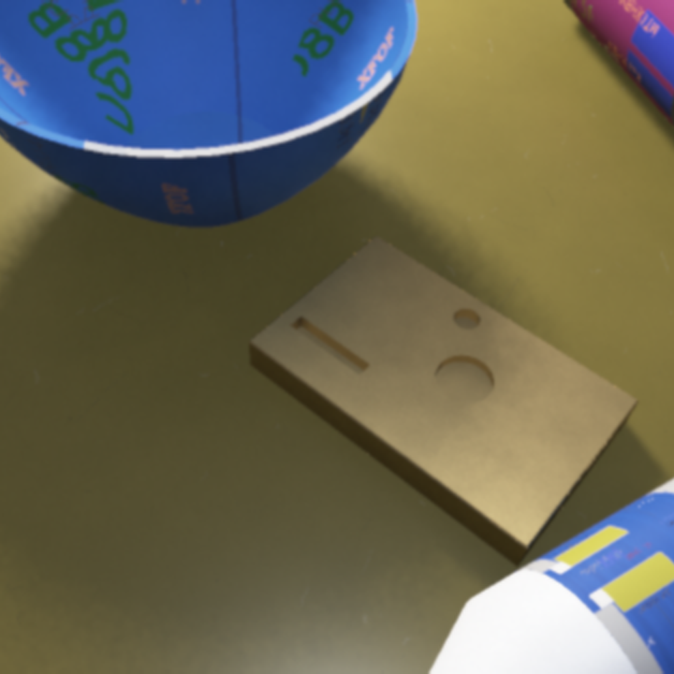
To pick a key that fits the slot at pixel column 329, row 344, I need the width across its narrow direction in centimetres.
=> 0.5
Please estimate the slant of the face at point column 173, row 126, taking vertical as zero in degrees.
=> 89
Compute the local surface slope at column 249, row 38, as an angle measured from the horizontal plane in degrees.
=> 53
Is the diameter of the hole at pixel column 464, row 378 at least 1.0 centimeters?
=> Yes
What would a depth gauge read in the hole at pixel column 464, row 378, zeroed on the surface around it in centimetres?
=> 0.4
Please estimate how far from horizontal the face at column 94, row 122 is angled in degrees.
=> 49
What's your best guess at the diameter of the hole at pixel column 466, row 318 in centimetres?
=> 0.9
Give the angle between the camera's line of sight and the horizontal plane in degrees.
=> 52
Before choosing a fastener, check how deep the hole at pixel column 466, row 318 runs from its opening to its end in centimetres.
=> 0.5
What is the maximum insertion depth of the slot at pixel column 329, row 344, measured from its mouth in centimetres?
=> 0.6
